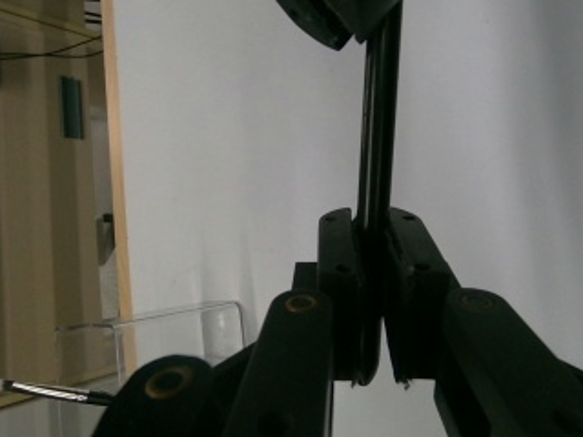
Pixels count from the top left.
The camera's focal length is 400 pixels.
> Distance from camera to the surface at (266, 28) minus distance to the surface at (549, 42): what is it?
About 4.9 in
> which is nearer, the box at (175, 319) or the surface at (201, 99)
The box at (175, 319)
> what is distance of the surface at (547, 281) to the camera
About 5.5 in
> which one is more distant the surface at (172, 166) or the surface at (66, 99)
The surface at (66, 99)
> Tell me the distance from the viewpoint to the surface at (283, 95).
About 9.9 in
